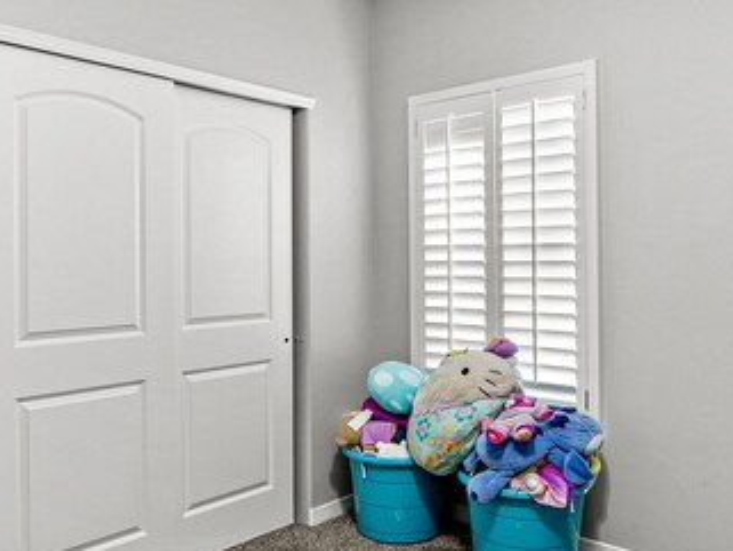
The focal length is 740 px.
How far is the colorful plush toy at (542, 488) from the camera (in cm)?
271.1
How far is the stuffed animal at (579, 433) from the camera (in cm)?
282.8
